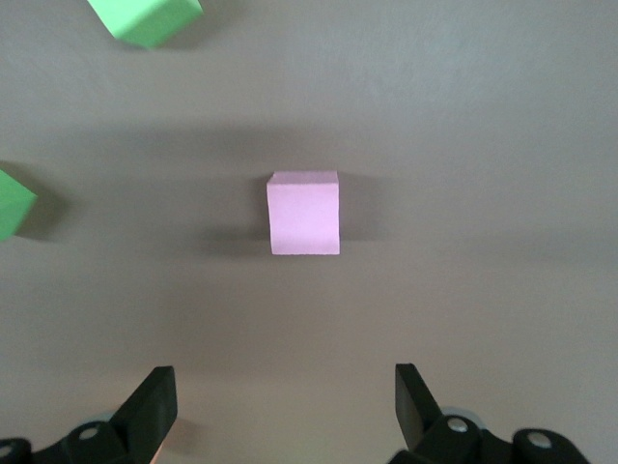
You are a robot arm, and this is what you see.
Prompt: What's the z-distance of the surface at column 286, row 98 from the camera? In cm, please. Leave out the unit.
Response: 34

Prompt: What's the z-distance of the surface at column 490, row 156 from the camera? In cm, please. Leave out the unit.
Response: 35

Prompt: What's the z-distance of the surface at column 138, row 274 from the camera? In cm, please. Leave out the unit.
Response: 42

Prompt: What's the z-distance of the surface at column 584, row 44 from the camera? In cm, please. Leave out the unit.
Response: 31

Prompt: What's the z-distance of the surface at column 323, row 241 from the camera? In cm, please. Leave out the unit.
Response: 32

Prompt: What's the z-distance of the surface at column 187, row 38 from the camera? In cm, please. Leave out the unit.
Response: 33

